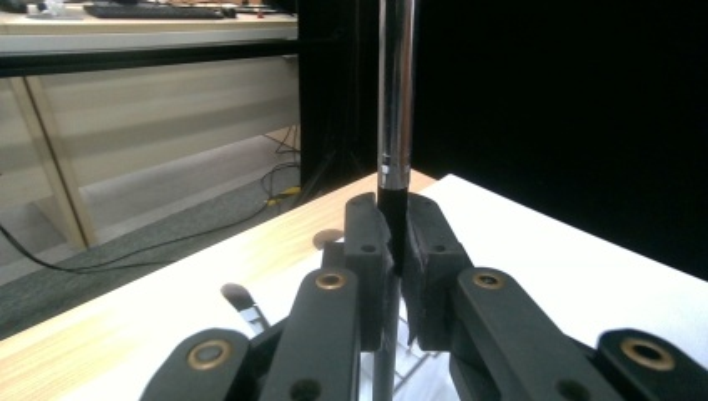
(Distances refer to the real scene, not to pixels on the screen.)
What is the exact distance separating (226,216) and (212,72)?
23.27 inches

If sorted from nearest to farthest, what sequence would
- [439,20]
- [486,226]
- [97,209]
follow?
[486,226]
[439,20]
[97,209]

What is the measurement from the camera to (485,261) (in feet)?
1.331

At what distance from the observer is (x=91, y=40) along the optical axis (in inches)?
38.61

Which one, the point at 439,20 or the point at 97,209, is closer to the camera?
the point at 439,20

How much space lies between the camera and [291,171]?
199.2 cm

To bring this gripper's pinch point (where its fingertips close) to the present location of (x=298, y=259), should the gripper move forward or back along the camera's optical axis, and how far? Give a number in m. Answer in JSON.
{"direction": "forward", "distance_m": 0.292}

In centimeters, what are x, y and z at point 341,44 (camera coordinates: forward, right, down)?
(124.7, -4.1, -53.8)

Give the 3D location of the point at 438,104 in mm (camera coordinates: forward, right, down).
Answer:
(1119, 264, -296)

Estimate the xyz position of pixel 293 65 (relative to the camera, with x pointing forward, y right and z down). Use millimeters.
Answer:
(1637, -274, -607)

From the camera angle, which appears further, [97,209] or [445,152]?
[97,209]

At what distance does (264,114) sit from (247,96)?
129mm

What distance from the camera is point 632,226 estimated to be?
0.826 metres

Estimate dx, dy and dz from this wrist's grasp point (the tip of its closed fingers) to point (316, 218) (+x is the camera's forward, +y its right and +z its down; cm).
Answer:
(36.5, -5.9, 1.7)

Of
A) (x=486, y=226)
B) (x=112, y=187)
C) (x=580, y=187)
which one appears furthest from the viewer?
(x=112, y=187)

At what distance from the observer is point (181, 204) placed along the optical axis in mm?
1582

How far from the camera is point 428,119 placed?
45.89 inches

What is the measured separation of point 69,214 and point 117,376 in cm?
121.1

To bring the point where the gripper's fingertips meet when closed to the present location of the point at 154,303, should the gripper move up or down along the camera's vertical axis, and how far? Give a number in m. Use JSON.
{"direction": "down", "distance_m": 0.090}

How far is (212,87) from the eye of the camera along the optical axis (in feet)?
4.536

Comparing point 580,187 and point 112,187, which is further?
point 112,187

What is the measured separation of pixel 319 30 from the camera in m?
1.239

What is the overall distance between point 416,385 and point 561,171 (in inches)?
32.24

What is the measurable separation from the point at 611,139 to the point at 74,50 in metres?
1.149

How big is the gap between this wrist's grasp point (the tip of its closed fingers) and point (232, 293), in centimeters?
27.9

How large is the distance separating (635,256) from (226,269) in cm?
48.4

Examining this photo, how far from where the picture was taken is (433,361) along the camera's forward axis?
28.4 cm
